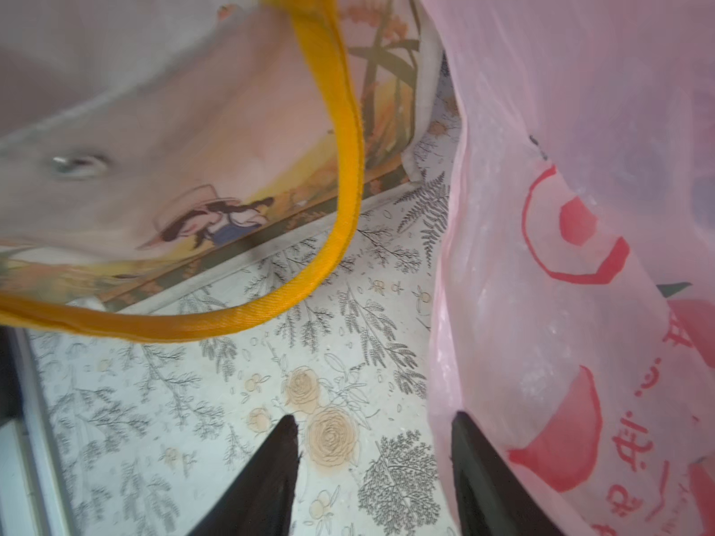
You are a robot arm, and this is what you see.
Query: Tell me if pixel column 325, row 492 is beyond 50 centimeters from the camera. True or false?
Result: false
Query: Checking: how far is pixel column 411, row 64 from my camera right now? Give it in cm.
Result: 16.7 centimeters
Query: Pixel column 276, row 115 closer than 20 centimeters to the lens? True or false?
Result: true
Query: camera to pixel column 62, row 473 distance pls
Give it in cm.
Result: 25.0 centimeters
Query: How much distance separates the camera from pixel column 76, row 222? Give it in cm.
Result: 12.6 centimeters
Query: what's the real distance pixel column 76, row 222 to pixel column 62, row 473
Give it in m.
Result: 0.238 meters
